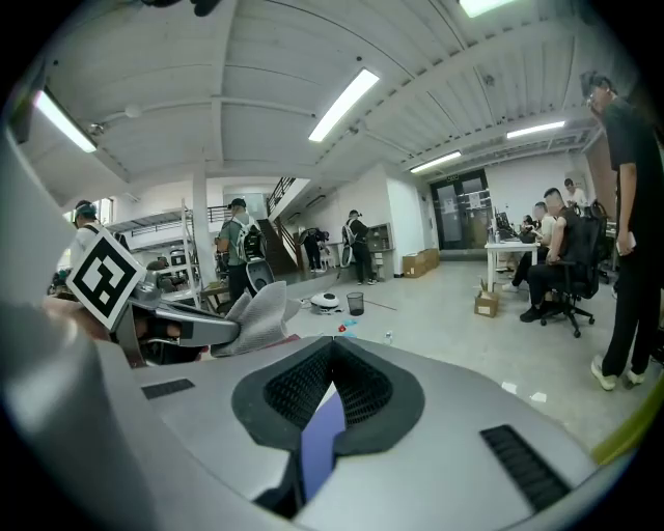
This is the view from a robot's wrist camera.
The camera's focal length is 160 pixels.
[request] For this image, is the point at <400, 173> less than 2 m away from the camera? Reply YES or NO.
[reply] NO
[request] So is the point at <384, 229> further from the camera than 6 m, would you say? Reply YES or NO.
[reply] NO
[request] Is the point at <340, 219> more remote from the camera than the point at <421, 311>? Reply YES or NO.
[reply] YES
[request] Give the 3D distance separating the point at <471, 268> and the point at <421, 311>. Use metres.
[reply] 2.34 m
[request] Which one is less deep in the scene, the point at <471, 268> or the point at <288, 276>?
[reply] The point at <471, 268>
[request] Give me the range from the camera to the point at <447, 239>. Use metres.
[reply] 4.19 m
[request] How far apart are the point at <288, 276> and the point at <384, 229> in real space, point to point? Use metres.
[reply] 2.80 m
